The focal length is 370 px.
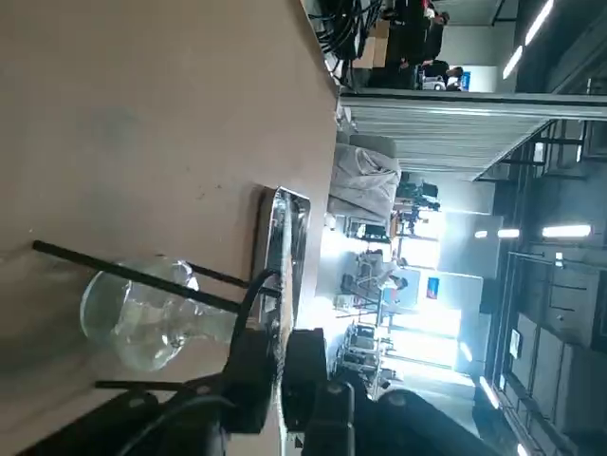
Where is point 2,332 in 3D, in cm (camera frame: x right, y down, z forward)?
(-16.1, 5.3, 19.3)

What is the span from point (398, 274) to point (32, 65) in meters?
5.91

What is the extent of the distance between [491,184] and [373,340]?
3073mm

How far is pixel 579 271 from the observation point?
4323mm

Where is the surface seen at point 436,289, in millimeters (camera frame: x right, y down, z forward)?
(2053, 903, 5767)

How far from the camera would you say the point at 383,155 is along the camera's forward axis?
1769mm

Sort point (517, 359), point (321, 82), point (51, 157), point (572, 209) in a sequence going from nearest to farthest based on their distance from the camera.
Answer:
1. point (51, 157)
2. point (321, 82)
3. point (572, 209)
4. point (517, 359)

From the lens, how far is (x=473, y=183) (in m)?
5.59

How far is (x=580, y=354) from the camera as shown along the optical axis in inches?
157.51

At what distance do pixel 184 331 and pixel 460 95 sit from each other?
2.637 ft

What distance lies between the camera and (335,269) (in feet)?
17.26

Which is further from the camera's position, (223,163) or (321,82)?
(321,82)

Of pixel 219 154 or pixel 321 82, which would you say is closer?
pixel 219 154

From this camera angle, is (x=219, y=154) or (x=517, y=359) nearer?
(x=219, y=154)

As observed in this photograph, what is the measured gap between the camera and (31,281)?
20.5 cm

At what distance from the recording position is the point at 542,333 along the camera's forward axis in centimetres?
481.9

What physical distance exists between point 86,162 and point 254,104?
26.2 centimetres

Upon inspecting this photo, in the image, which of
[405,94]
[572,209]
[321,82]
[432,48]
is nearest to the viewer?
[321,82]

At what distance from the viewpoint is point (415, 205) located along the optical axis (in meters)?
5.62

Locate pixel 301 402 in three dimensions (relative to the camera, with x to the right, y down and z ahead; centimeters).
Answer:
(-0.2, 5.0, 10.6)

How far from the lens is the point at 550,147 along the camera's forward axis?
16.413 feet

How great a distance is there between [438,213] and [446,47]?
2.45 meters

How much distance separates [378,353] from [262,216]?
6008 mm
